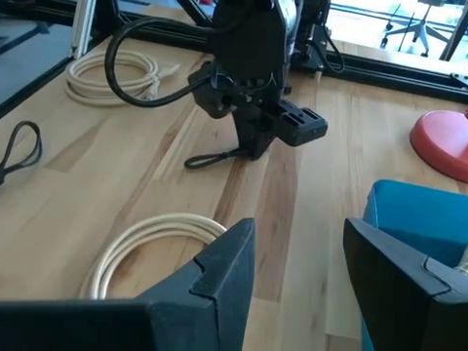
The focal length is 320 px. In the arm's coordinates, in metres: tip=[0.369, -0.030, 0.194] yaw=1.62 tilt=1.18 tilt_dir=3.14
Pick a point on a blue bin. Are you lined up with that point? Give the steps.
Blue bin: at (438, 219)
Spot straight below the gripper: below the image
Offset right in the image: about 0.198 m
Offset up in the image: about 0.159 m
Image right, in the arm's axes = (cos(yaw), sin(yaw)) = (cos(1.62), sin(1.62)) = (-0.049, 0.999)
Image up, in the arm's axes = (-sin(yaw), cos(yaw)) = (-0.999, -0.049)
Move = offset right * image right + offset up * image up = 0.198 * (-0.049, 0.999) + 0.159 * (-0.999, -0.049) = (-0.169, 0.190) m
Goal = tip + move = (0.369, -0.030) + (-0.169, 0.190) = (0.200, 0.160) m
Length of the move = sqrt((-0.169)^2 + 0.190^2) = 0.254 m
Lined up (within 0.02 m)? 0.254 >= 0.02, so no
